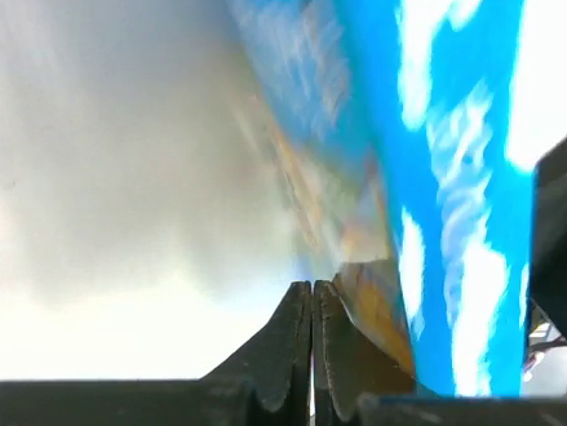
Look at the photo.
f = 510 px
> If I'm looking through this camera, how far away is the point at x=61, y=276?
About 151 millimeters.
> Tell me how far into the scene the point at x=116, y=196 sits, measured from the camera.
About 157 millimeters.
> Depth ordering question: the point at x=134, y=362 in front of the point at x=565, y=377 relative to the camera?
Yes.
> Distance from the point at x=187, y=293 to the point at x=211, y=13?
About 96 millimeters.
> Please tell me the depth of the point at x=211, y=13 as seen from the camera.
About 161 millimeters.
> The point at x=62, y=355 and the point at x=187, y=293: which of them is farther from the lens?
The point at x=187, y=293.
